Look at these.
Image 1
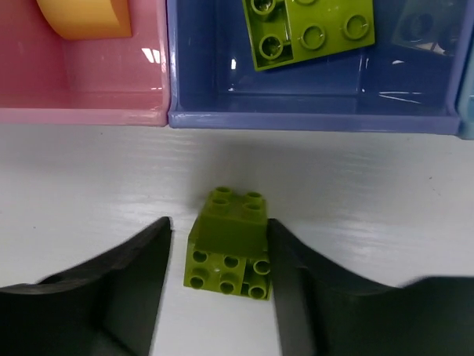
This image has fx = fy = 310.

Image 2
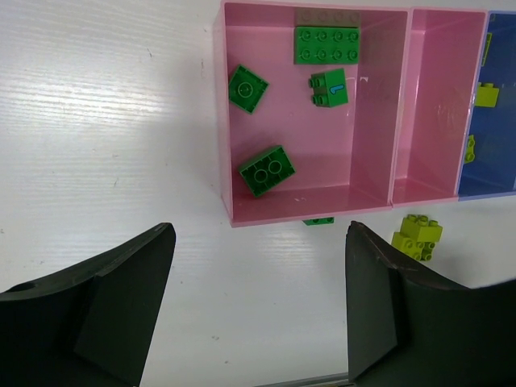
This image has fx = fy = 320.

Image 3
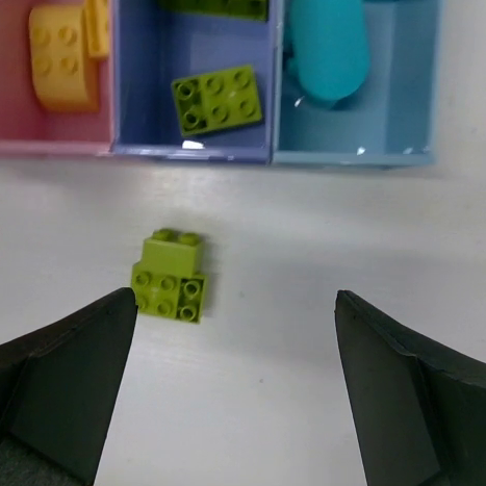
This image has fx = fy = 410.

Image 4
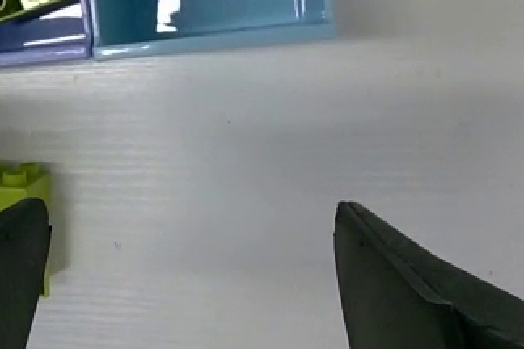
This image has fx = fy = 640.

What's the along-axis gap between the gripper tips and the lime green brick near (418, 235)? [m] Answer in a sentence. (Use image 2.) Along the tool axis, the lime green brick near (418, 235) sits beyond the tool tip by 0.116 metres.
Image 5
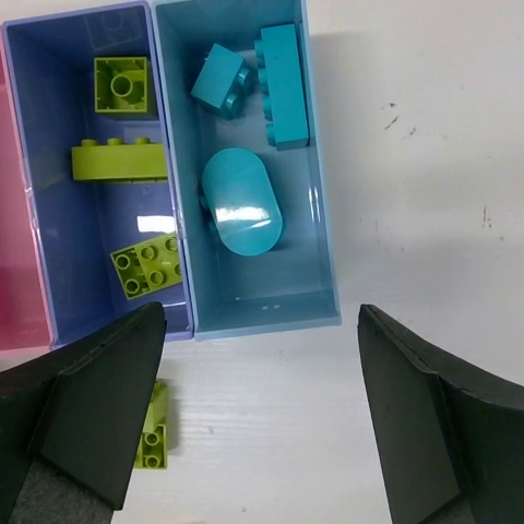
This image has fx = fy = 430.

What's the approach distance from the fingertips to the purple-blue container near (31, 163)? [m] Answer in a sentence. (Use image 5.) Moving straight along its axis, the tool tip reaches the level of the purple-blue container near (31, 163) after 0.093 metres.
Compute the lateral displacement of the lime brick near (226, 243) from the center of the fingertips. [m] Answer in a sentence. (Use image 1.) The TCP must translate sideways to align with the lime brick near (226, 243), by 0.004 metres to the right.
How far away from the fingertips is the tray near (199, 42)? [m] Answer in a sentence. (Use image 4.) The tray near (199, 42) lies roughly 0.062 metres from the fingertips.
